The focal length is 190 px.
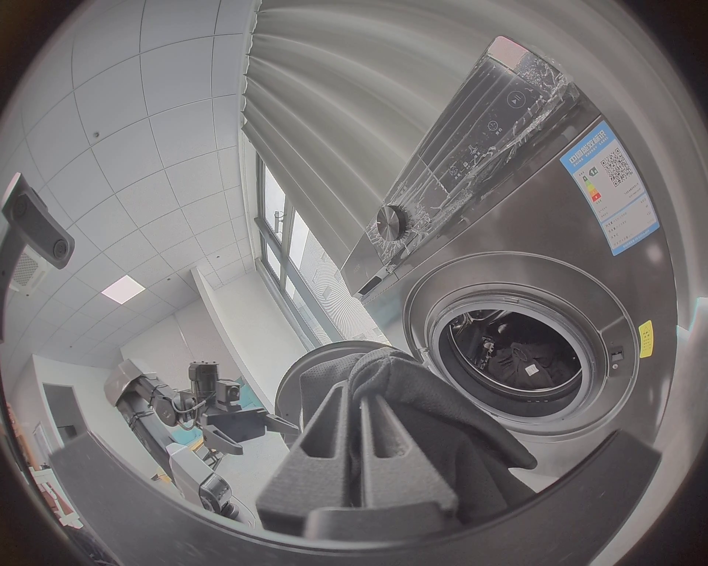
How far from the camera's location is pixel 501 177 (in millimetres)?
152

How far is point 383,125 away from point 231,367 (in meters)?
4.180

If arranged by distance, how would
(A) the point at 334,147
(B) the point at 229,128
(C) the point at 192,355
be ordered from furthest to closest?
(C) the point at 192,355
(B) the point at 229,128
(A) the point at 334,147

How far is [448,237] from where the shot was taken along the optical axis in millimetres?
241

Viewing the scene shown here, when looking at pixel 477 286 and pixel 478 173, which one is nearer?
pixel 478 173

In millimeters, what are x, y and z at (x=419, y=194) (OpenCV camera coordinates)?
(89, -122, 241)

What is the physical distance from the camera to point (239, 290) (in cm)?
367.5

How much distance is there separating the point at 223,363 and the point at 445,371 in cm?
407.4

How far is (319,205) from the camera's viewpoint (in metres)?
1.113

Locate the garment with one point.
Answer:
(434, 434)

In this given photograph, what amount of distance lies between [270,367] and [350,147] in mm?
3708

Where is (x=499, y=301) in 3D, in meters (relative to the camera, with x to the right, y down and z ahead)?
(0.201, 0.026, 0.228)

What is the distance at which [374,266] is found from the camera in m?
0.394

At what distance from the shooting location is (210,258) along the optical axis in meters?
2.875

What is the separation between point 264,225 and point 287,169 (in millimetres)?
1989

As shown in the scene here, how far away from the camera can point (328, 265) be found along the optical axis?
209.9 centimetres

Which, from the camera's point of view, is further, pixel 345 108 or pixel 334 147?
pixel 334 147

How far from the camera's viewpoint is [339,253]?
1192 mm
